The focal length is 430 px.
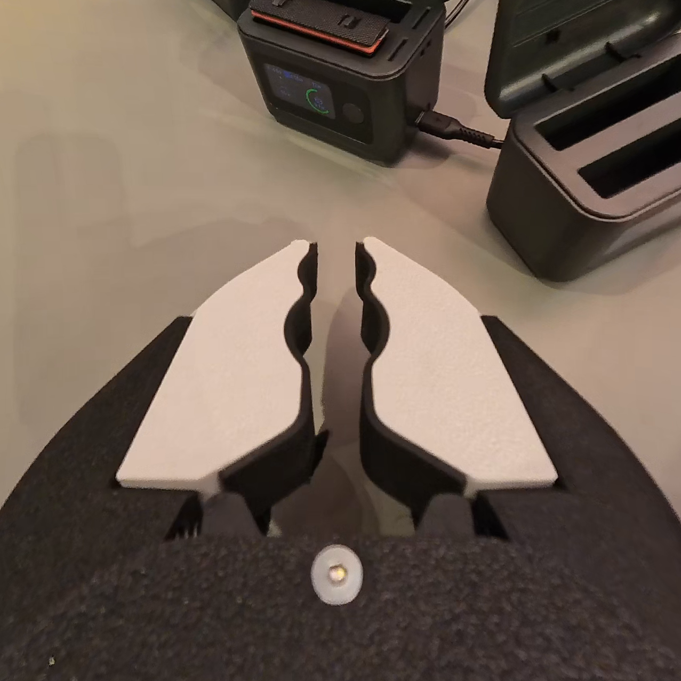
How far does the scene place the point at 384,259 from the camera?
112 mm

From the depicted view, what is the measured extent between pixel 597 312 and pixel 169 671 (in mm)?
160

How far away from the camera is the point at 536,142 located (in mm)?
122

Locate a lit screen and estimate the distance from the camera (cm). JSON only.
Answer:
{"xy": [314, 96], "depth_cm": 16.3}

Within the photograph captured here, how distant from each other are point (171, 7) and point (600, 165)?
261 mm

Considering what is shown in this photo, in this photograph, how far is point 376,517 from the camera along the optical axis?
150 millimetres

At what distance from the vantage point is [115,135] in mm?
210

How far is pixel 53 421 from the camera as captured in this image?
0.17 m

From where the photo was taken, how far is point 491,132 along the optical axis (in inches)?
7.12

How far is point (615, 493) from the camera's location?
6.6 centimetres

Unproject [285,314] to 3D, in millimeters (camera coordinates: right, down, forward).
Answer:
(-12, -7, 95)

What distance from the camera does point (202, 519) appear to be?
0.07 meters

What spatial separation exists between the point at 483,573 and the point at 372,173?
0.540 ft

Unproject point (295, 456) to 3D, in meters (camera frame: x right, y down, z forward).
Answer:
(-0.008, 0.018, 0.076)

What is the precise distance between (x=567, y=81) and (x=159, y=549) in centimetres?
16.5
